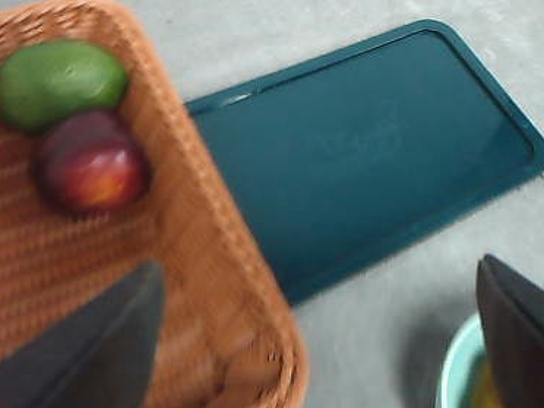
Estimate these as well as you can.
> how far should the hand go to the side and up or down to be in front of the teal-green bowl near (465, 350)
Reply in plain English.
You point straight at the teal-green bowl near (465, 350) after moving 8.4 centimeters to the right and 19.7 centimeters down.
> After a 44 centimeters push forward along its pointing axis, is the end effector still shy of the teal-green bowl near (465, 350)? True or false?
false
